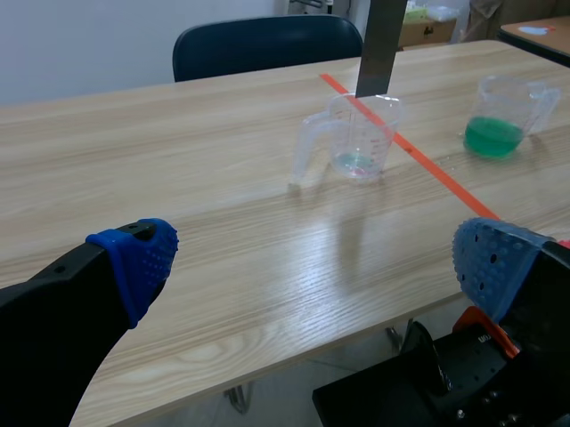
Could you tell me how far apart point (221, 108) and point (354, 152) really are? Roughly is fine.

29 cm

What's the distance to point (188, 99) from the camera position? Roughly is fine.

63 cm

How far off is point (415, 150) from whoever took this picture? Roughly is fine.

52 cm

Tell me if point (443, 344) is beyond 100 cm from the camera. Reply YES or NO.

NO

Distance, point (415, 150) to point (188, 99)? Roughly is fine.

40 cm

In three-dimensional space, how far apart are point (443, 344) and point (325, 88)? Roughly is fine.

50 cm

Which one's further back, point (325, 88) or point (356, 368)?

point (356, 368)

